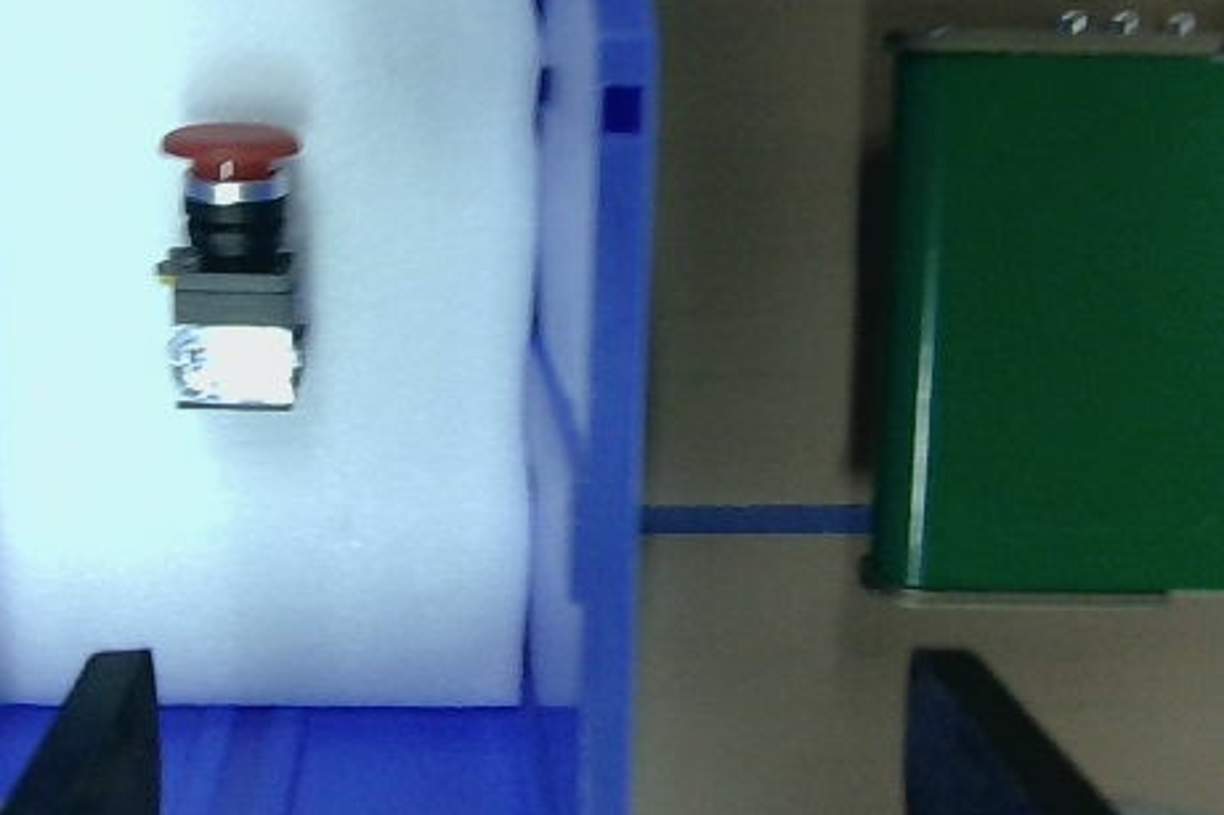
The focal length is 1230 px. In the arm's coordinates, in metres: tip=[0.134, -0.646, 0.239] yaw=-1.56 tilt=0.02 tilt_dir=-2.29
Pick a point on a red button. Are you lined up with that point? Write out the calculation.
Red button: at (224, 149)
Where the gripper would land: (486, 338)
Error right in the picture ≈ -0.069 m
Error up in the picture ≈ 0.060 m
Picture right, in the arm's axes = (cos(yaw), sin(yaw)) = (cos(-1.56), sin(-1.56)) = (0.011, -1.000)
Picture up, in the arm's axes = (-sin(yaw), cos(yaw)) = (1.000, 0.011)
Move = error right × picture right + error up × picture up = -0.069 × (0.011, -1.000) + 0.060 × (1.000, 0.011) = (0.059, 0.070) m
New position = tip + move = (0.134, -0.646) + (0.059, 0.070) = (0.193, -0.576) m
Distance to move = √(0.059² + 0.070²) = 0.092 m
Lined up (within 0.02 m)? 0.092 ≥ 0.02, so no
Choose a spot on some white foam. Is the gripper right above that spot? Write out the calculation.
White foam: at (330, 548)
Where the gripper would land: (486, 338)
Error right in the picture ≈ -0.049 m
Error up in the picture ≈ -0.065 m
Picture right, in the arm's axes = (cos(yaw), sin(yaw)) = (cos(-1.56), sin(-1.56)) = (0.011, -1.000)
Picture up, in the arm's axes = (-sin(yaw), cos(yaw)) = (1.000, 0.011)
Move = error right × picture right + error up × picture up = -0.049 × (0.011, -1.000) + (-0.065) × (1.000, 0.011) = (-0.066, 0.048) m
New position = tip + move = (0.134, -0.646) + (-0.066, 0.048) = (0.068, -0.598) m
Distance to move = √((-0.066)² + 0.048²) = 0.082 m
Lined up (within 0.02 m)? 0.082 ≥ 0.02, so no
